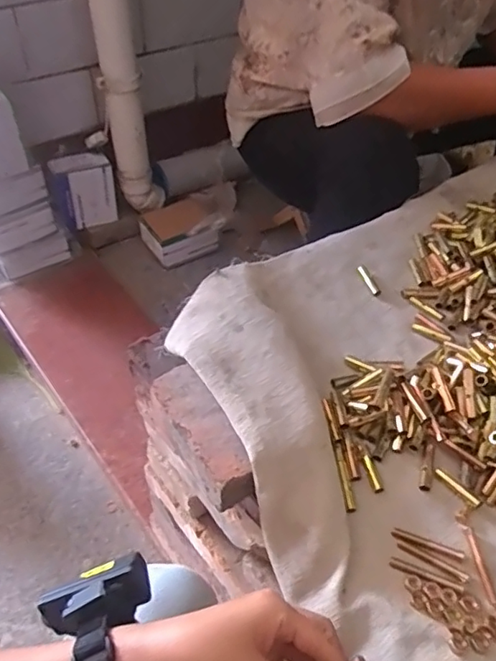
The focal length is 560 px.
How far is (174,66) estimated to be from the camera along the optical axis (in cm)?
134.4

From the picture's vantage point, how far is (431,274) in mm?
664

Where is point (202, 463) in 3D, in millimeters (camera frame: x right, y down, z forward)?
(-36, 107, 446)

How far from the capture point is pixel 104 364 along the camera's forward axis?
1.187 metres

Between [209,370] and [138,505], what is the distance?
1.649 feet

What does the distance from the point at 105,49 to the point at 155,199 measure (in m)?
0.331

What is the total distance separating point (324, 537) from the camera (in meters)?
0.424

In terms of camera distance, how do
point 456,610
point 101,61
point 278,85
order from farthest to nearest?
1. point 101,61
2. point 278,85
3. point 456,610

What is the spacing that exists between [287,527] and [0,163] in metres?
0.970

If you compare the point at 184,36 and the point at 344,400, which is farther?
the point at 184,36

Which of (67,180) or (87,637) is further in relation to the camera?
(67,180)

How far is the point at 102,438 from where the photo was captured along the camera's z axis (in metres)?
1.053

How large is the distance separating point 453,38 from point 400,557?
866 mm

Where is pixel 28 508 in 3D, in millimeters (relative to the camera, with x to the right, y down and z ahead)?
(-409, 334, 1047)

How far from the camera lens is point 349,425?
492mm

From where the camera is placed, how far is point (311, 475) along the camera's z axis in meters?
0.439

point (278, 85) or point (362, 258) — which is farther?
point (278, 85)

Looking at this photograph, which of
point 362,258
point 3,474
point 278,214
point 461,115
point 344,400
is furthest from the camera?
point 278,214

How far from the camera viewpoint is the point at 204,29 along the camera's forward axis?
1307mm

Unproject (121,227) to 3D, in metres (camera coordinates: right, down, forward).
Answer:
(-0.302, -0.245, 1.371)

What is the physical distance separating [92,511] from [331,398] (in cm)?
69.3

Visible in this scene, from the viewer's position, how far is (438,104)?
78.8 centimetres

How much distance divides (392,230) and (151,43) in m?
0.854
